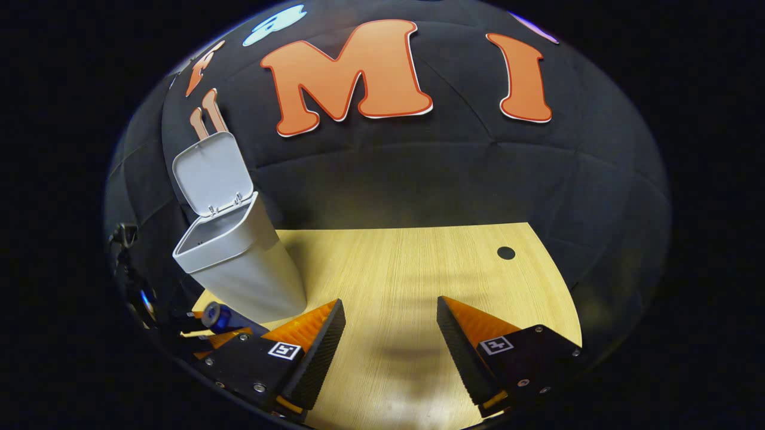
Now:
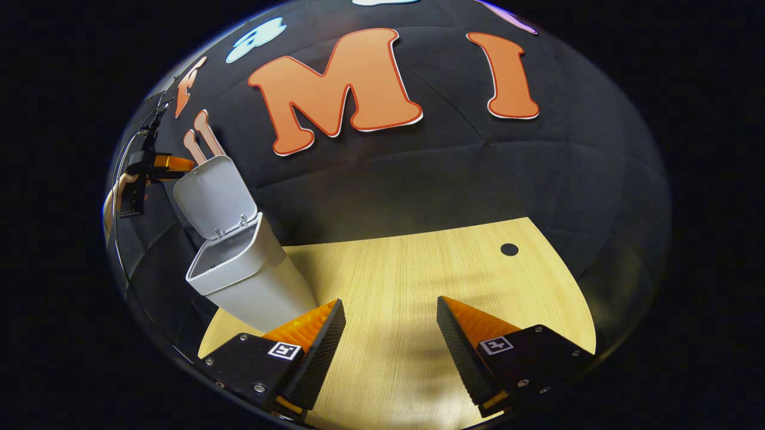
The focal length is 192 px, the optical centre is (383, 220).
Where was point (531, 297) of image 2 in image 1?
[523, 303]
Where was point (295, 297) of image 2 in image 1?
[282, 282]
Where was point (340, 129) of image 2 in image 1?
[347, 114]
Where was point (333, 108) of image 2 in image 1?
[341, 93]
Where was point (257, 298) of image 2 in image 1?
[243, 280]
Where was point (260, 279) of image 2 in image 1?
[247, 259]
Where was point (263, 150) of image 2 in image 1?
[267, 130]
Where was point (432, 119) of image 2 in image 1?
[442, 112]
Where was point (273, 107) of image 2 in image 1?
[282, 88]
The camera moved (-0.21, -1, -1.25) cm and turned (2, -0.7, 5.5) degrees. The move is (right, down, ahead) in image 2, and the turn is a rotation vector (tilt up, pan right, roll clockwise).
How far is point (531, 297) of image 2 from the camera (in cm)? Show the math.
In image 1: (523, 303)
Lens distortion: too large to triangulate
Depth: about 29.8 cm
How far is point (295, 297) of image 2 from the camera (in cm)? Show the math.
In image 1: (282, 282)
Lens distortion: too large to triangulate
Depth: about 34.4 cm
